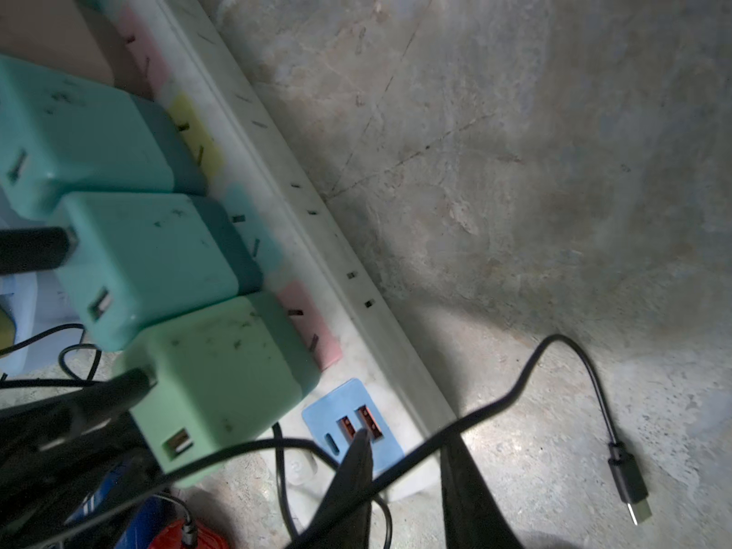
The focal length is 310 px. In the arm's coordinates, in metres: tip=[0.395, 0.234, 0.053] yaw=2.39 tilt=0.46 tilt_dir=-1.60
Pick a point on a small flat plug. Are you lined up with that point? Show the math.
Small flat plug: at (628, 490)
Going straight down, the gripper lands at: (423, 404)
Gap right in the picture ~ 0.077 m
Gap up in the picture ~ -0.029 m
Picture right, in the arm's axes = (cos(yaw), sin(yaw)) = (cos(2.39), sin(2.39)) = (-0.731, 0.683)
Picture up, in the arm's axes = (-sin(yaw), cos(yaw)) = (-0.683, -0.731)
Move = gap right * picture right + gap up * picture up = 0.077 * (-0.731, 0.683) + (-0.029) * (-0.683, -0.731) = (-0.036, 0.074) m
New position = tip + move = (0.395, 0.234) + (-0.036, 0.074) = (0.359, 0.308) m
Length of the move = sqrt((-0.036)**2 + 0.074**2) = 0.082 m
Lined up (within 0.02 m)? 0.082 >= 0.02, so no
